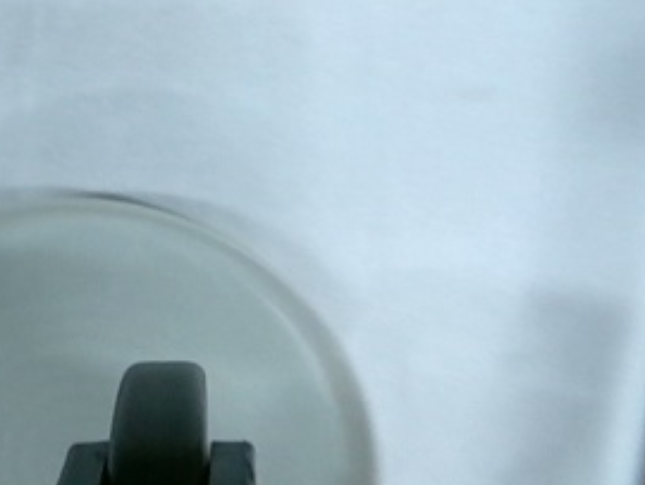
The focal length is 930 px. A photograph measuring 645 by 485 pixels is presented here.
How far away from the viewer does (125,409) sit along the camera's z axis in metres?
0.16

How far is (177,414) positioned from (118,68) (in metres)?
0.14

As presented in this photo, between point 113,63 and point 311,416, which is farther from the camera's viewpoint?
point 311,416

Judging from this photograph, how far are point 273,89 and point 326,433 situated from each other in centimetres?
10.8

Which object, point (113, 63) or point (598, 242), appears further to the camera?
point (598, 242)

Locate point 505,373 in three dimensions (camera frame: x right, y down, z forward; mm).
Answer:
(57, 41, 304)

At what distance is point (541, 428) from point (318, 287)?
0.282ft

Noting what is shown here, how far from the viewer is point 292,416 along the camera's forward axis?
0.29m

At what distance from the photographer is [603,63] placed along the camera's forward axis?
0.915 feet

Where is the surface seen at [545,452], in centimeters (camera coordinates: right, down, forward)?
(7.1, 6.7, 31.3)

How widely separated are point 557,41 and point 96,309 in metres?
0.16

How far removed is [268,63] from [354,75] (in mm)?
26

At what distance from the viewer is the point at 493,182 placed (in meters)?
0.29

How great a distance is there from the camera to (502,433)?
310mm

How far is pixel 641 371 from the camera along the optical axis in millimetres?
308

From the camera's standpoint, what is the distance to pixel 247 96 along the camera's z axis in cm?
27.2

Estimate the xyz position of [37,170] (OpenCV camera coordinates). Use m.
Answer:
(-0.086, -0.022, 0.272)

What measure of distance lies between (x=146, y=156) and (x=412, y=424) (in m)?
0.12

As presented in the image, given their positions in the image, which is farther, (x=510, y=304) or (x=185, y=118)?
(x=510, y=304)

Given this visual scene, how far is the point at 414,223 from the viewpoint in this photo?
28.8cm

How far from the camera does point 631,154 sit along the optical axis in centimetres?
28.8
